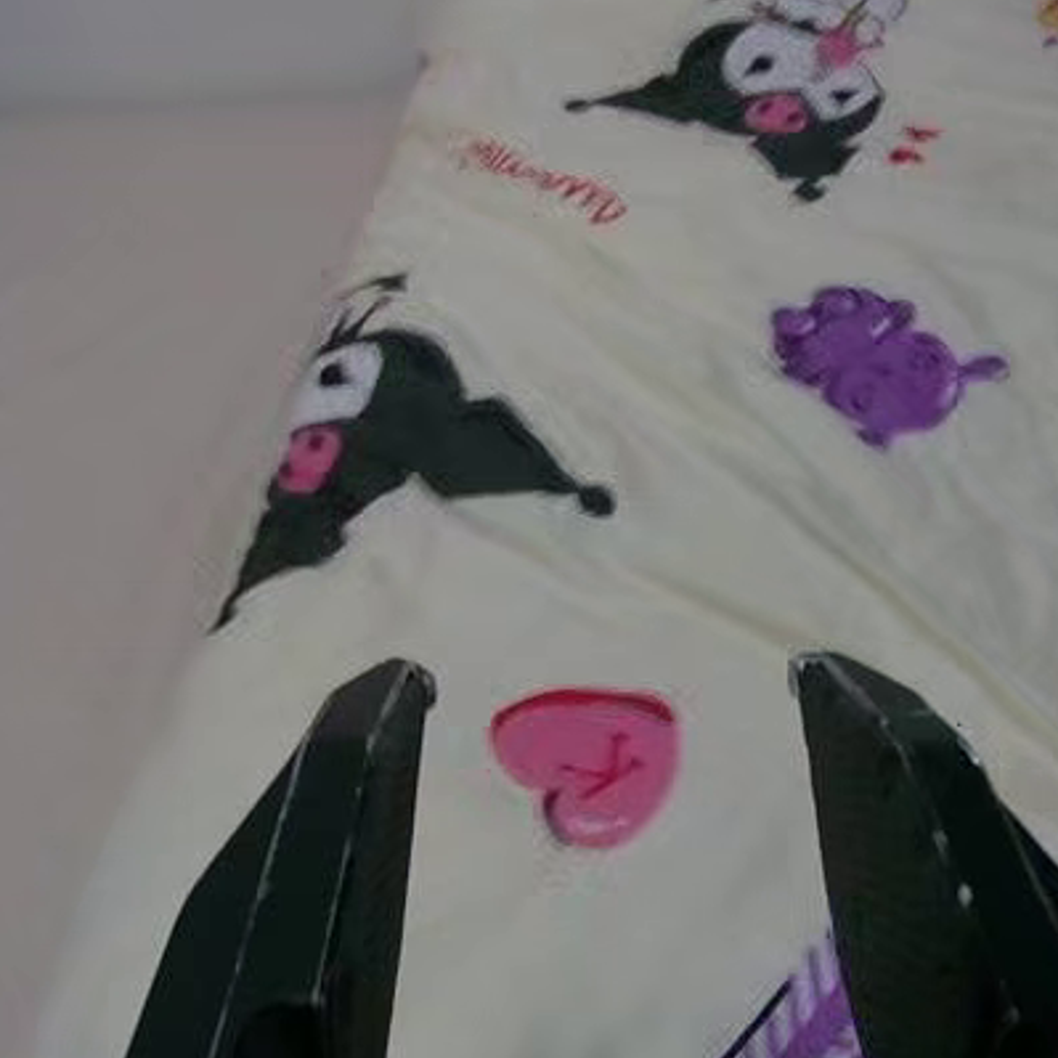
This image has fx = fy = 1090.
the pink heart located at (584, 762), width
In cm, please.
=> approximately 6.2 centimeters
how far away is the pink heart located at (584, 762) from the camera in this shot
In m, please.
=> approximately 0.387 meters
